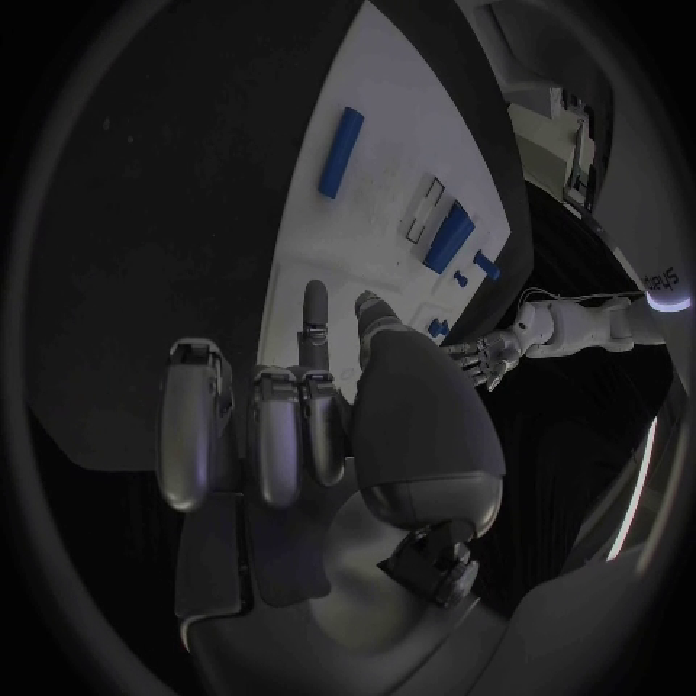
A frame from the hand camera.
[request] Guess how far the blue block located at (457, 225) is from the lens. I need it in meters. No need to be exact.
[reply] approximately 0.17 m
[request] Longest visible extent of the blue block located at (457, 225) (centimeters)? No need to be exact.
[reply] approximately 6 cm
